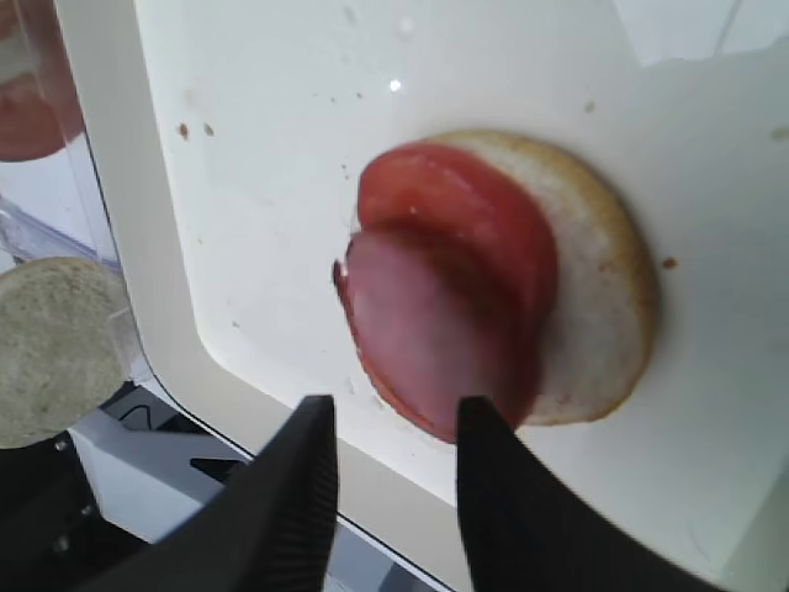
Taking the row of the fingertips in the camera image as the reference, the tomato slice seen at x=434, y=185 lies above it.
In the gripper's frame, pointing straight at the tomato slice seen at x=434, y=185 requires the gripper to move up.
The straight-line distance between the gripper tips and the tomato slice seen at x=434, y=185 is 4.9 cm.
